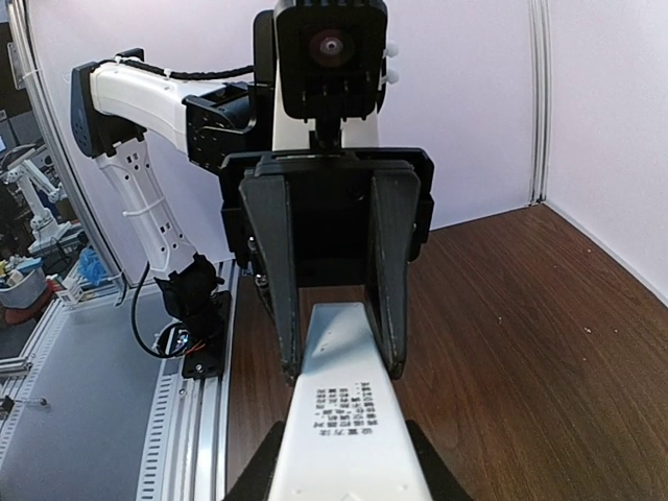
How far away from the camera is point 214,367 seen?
489 mm

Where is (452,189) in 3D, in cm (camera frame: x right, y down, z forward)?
(25.1, -12.9, 75.1)

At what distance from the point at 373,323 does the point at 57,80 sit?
741 millimetres

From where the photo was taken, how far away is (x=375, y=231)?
0.428ft

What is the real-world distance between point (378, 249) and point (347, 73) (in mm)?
64

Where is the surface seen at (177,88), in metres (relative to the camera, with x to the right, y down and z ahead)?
(-0.138, -0.137, 0.261)

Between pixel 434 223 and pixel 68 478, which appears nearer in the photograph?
pixel 68 478

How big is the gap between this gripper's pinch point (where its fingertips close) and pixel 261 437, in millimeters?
365

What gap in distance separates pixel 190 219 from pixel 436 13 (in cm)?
63.7

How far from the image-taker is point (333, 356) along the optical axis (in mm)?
113

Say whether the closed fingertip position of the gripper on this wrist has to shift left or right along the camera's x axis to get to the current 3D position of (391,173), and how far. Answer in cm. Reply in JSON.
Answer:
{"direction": "right", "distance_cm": 2.0}

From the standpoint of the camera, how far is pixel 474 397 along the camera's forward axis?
1.277 feet

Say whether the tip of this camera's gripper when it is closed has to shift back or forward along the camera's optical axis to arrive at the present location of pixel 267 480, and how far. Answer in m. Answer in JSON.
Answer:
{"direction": "back", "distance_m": 0.031}

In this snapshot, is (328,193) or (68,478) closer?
(328,193)

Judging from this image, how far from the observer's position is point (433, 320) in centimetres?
51.0

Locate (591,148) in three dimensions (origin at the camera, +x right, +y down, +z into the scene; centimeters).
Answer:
(50.2, -19.7, 56.3)

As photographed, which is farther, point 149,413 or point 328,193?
point 149,413

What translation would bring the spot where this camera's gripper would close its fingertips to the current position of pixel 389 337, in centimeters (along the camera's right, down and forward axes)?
(1.5, -2.5, 2.1)

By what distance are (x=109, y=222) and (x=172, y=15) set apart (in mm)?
439

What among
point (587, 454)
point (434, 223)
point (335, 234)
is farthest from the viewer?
point (434, 223)

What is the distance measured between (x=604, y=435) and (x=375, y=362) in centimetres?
39.7

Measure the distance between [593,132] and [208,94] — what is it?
2.219 ft

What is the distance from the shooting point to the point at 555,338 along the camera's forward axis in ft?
1.407

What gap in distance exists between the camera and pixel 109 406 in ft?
1.473

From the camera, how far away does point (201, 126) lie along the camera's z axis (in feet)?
0.811

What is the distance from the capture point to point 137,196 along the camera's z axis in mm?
406

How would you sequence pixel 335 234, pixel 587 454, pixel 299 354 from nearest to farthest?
pixel 299 354 → pixel 335 234 → pixel 587 454
